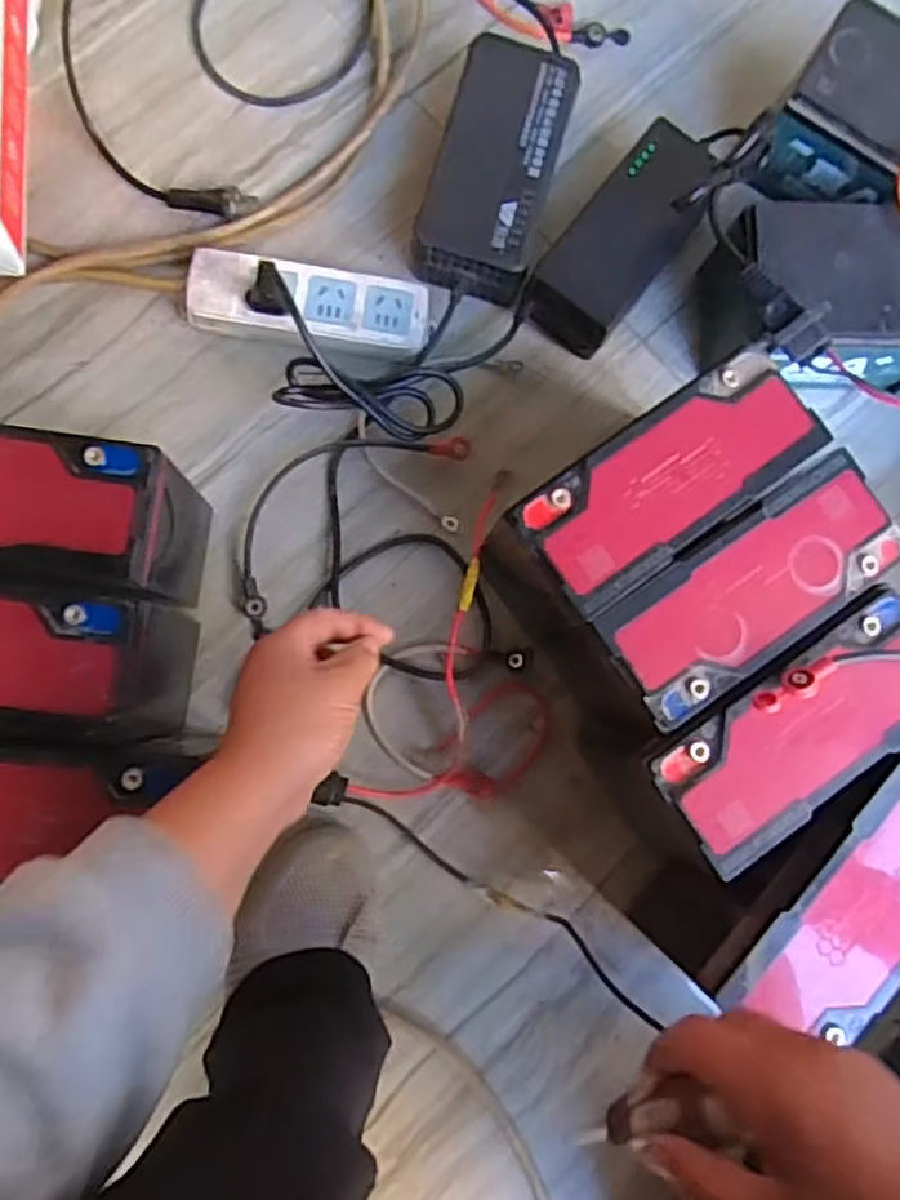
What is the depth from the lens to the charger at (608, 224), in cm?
61.5
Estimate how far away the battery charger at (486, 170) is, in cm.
60.8
